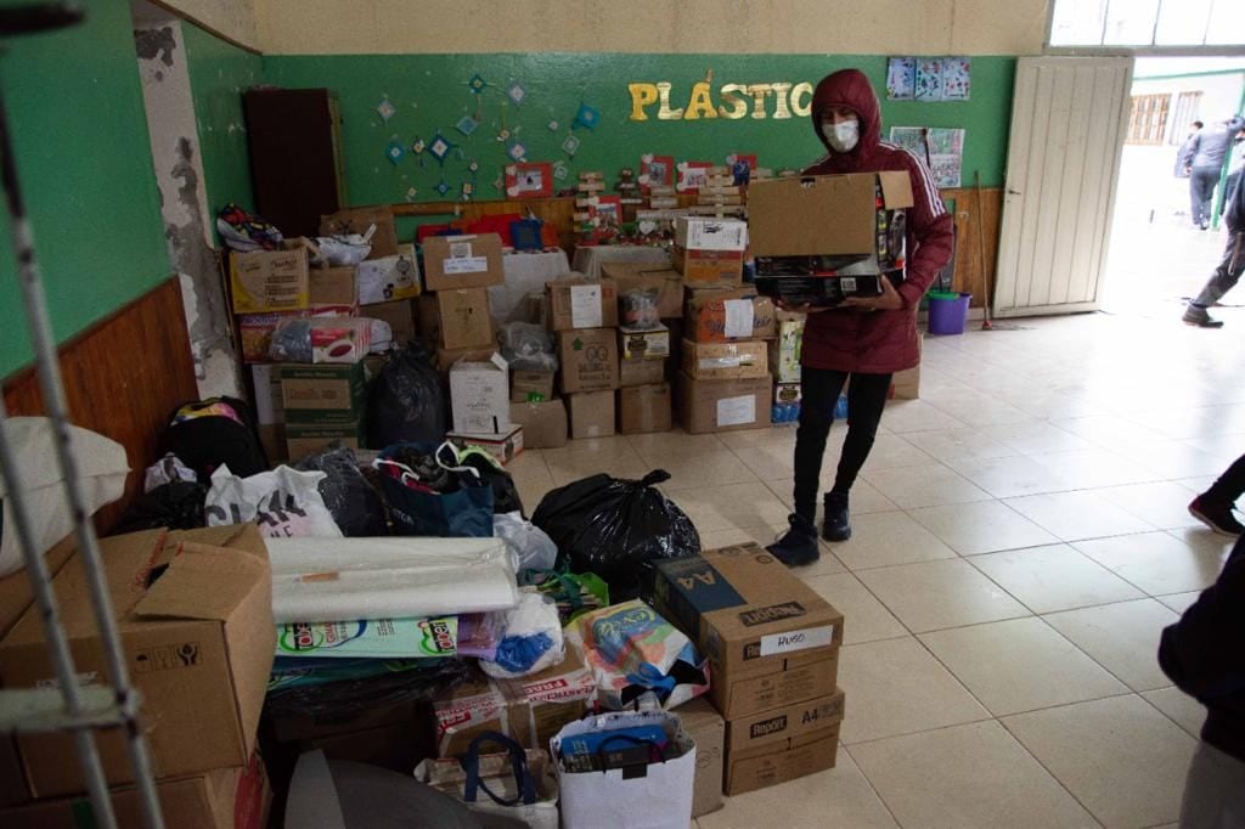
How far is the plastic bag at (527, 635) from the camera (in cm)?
177.9
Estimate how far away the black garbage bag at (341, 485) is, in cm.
237.5
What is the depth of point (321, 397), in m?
3.367
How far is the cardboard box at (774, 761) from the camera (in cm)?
189.6
